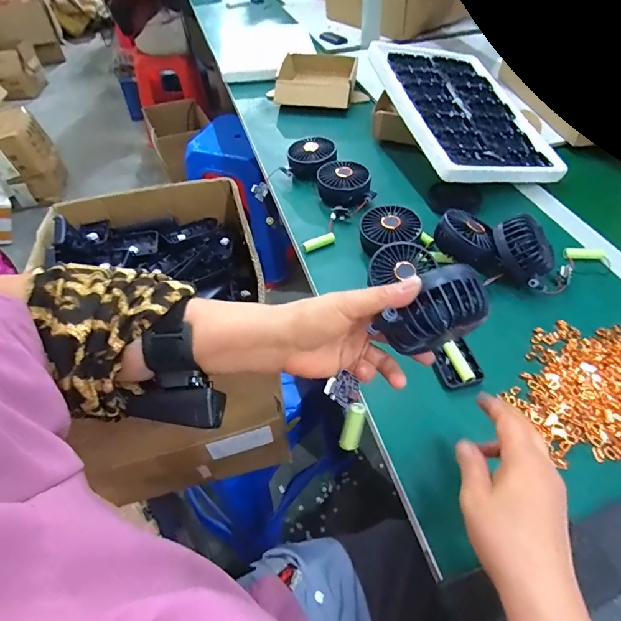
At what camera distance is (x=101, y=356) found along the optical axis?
27.2 cm

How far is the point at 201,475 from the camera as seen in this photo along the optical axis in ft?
1.76

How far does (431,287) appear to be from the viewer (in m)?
0.29

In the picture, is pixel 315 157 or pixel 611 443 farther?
pixel 315 157

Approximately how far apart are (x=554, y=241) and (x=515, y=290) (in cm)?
13.1

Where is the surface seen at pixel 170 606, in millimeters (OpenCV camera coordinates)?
(-64, 135, 178)

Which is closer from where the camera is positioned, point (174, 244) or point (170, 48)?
point (174, 244)

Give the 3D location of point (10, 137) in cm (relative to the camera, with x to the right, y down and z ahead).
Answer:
(-122.1, -70.4, 161.4)

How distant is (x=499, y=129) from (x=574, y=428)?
0.51 meters

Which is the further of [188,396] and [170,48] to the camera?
[170,48]

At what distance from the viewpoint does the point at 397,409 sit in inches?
16.56

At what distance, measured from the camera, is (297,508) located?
102.6 centimetres

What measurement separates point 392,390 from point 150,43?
2.17 meters

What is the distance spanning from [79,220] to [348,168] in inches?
16.08

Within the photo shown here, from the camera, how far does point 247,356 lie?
30.2 cm

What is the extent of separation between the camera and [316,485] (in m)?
1.03

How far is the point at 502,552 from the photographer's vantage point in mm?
228

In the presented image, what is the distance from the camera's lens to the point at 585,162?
75.2 centimetres

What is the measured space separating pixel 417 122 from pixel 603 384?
457 millimetres

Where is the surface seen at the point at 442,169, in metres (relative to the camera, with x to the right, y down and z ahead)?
(0.194, -0.207, 0.577)

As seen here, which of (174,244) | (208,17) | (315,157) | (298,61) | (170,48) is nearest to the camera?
(174,244)

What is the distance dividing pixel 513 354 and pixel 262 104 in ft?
2.53

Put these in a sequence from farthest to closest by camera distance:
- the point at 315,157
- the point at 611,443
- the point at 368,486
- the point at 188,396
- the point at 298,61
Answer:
1. the point at 368,486
2. the point at 298,61
3. the point at 315,157
4. the point at 611,443
5. the point at 188,396
